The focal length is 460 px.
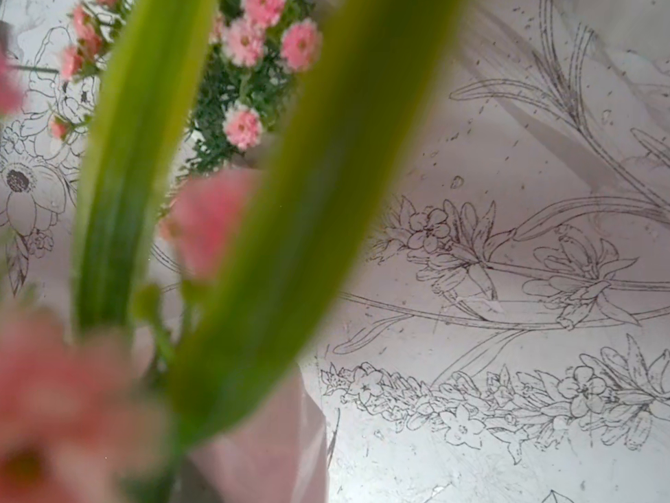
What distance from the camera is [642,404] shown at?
0.756 feet

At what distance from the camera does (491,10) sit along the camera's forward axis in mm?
261

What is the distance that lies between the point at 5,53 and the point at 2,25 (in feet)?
0.074

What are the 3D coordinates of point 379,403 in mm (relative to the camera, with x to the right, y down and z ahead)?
(22, 78, 254)

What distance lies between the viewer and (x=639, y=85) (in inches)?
9.60

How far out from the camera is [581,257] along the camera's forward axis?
0.241 m

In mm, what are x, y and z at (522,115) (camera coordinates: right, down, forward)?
(90, -62, 253)

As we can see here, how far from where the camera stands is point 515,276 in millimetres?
246

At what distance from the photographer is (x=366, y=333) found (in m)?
0.259

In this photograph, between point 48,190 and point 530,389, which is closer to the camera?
point 530,389

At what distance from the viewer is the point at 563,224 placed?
24.4cm

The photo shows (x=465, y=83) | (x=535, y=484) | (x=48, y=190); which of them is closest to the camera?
(x=535, y=484)

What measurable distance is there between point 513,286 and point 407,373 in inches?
2.62

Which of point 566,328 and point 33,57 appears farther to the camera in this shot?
point 33,57

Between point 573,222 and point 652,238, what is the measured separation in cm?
3.2

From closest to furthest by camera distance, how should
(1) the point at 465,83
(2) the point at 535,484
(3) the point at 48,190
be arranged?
(2) the point at 535,484 → (1) the point at 465,83 → (3) the point at 48,190

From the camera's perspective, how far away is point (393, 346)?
25.6 centimetres

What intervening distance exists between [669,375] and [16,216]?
1.335 feet

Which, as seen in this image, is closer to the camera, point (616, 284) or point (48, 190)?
point (616, 284)

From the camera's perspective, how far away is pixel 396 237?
0.854ft

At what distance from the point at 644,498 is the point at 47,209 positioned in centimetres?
38.5

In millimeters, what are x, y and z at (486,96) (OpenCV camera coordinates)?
(74, -72, 258)

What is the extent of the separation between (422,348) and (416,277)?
35 mm
